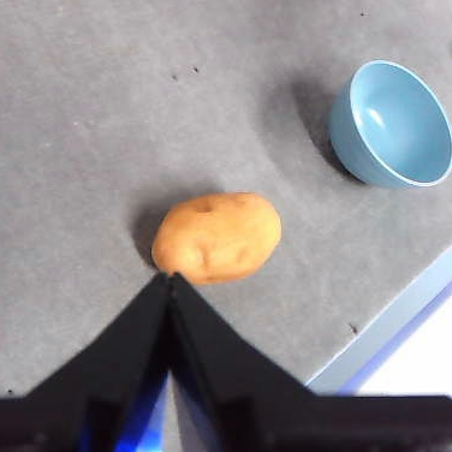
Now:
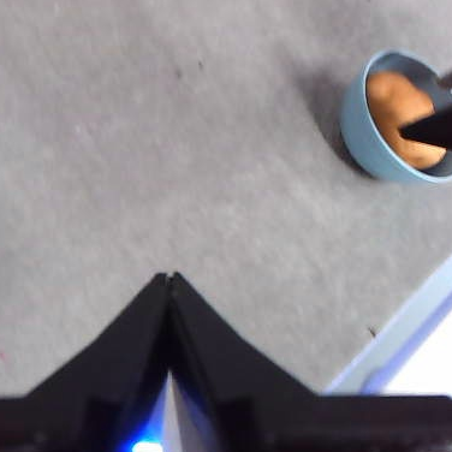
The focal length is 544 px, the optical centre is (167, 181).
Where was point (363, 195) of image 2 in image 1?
[350, 198]
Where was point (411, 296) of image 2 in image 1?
[394, 298]
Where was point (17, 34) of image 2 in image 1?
[21, 32]
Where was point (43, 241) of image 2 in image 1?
[38, 226]
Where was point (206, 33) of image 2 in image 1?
[202, 39]
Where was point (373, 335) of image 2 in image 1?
[354, 332]
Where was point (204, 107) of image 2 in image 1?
[198, 108]
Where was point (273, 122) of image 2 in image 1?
[264, 125]
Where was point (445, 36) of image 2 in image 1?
[435, 52]
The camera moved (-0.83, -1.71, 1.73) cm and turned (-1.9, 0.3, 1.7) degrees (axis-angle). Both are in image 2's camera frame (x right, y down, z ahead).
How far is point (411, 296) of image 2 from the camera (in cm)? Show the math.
In image 1: (394, 298)
Lens distortion: small
Corrected for the turn = (394, 298) rotated by (1.9, -0.3, -1.7) degrees = (392, 272)
Shift in y = 272 - 296 = -24 px
Pixels from centre = 272 - 181 = 91 px
Depth = (focal length * move down - pixels from centre * move ahead) / shift = (544 * (-1.71) - 91 * 1.73) / (-24) = (-930.24 - 157.43) / (-24) = -1087.67 / (-24) = 45.3 cm
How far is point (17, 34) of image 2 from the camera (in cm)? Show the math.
In image 1: (21, 32)
Lens distortion: small
Corrected for the turn = (21, 32) rotated by (1.9, -0.3, -1.7) degrees = (12, 17)
Shift in y = 17 - 34 = -17 px
Pixels from centre = 17 - 181 = -164 px
Depth = (focal length * move down - pixels from centre * move ahead) / shift = (544 * (-1.71) - (-164) * 1.73) / (-17) = (-930.24 - (-283.72)) / (-17) = -646.52 / (-17) = 38.0 cm
